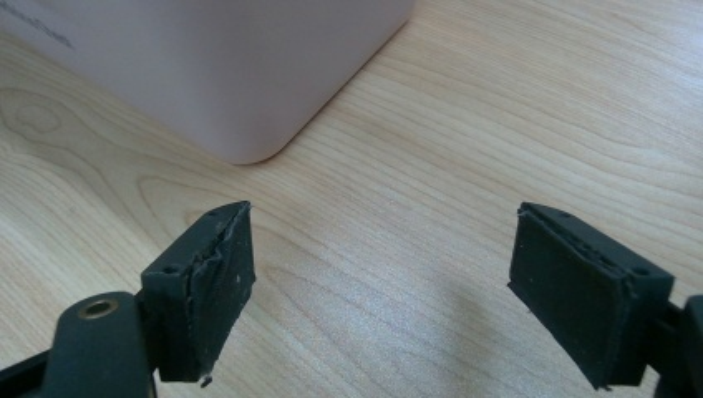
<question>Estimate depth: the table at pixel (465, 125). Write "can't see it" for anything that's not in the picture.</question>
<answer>That's 0.163 meters.</answer>
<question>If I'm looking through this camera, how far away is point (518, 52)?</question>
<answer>Around 0.188 meters.</answer>
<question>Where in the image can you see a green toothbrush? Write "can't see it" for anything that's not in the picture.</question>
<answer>can't see it</answer>
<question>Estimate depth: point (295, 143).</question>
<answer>Point (295, 143) sits about 0.158 meters away.</answer>
